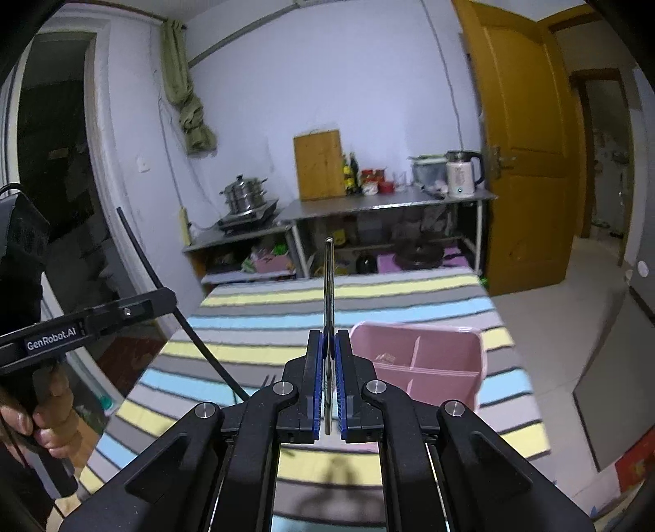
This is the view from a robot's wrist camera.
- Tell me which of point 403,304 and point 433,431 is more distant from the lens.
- Point 403,304, it's more distant.
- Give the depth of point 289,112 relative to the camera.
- Point 289,112 sits about 139.9 cm away.
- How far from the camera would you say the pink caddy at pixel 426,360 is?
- 26.8 cm or so.
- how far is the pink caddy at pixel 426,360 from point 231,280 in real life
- About 141.8 cm apart.
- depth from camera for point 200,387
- It's 40.3 cm away.
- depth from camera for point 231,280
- Point 231,280 sits about 149.9 cm away.
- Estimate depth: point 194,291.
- I'd estimate 149.9 cm.
